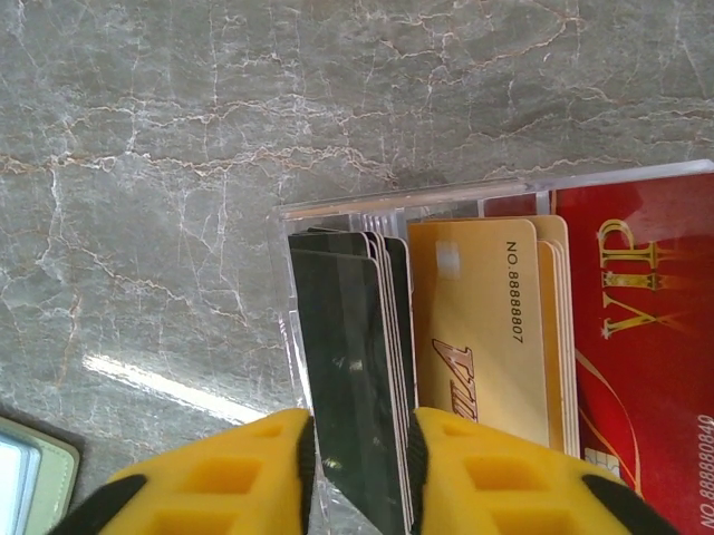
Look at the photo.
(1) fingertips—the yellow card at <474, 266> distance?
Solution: 5 centimetres
